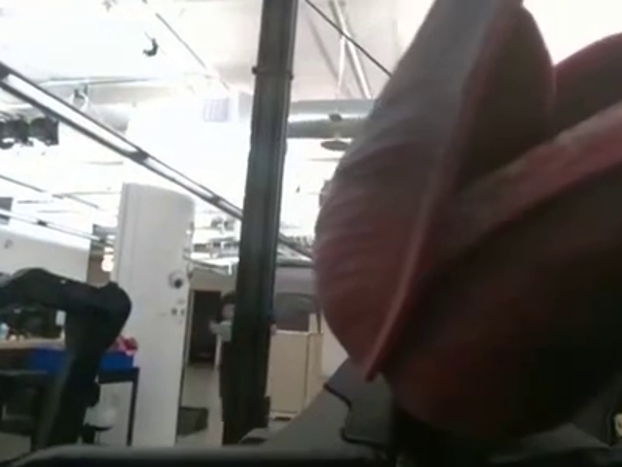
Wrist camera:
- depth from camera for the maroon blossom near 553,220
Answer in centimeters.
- About 6 centimeters.
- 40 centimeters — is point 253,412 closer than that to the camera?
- No.
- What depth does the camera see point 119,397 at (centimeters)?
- About 366 centimeters.
